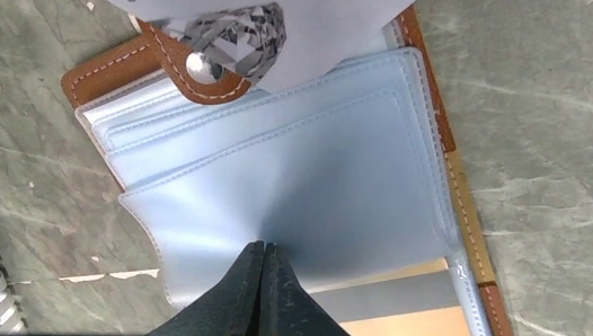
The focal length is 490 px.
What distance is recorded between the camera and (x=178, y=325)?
82 millimetres

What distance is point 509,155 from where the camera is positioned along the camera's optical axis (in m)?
0.130

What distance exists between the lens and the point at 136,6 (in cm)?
10.2

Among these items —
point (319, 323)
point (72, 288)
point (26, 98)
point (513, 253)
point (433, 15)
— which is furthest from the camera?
point (72, 288)

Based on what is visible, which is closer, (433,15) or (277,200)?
(433,15)

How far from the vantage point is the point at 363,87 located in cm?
12.4

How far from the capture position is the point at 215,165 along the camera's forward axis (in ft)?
0.462

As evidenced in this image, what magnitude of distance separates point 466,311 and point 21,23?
0.164 m

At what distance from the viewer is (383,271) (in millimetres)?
145

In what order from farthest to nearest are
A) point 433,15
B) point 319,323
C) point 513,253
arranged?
point 513,253
point 433,15
point 319,323

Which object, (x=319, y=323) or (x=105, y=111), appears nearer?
(x=319, y=323)

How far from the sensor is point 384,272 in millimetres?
146

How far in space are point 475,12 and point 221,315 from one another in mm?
90

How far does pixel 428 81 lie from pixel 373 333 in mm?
83

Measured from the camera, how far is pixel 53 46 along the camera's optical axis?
15.1 cm

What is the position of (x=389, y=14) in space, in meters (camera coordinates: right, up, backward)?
(0.020, 0.034, -0.109)

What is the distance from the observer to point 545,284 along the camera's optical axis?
0.469 ft

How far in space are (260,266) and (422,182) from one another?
0.161 ft

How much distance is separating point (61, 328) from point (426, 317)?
16.2 cm

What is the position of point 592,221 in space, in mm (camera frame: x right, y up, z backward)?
(80, -15, -131)

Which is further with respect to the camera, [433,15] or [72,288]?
[72,288]

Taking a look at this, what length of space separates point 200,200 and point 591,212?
0.109 meters

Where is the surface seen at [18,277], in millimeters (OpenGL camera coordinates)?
(-121, -48, -206)
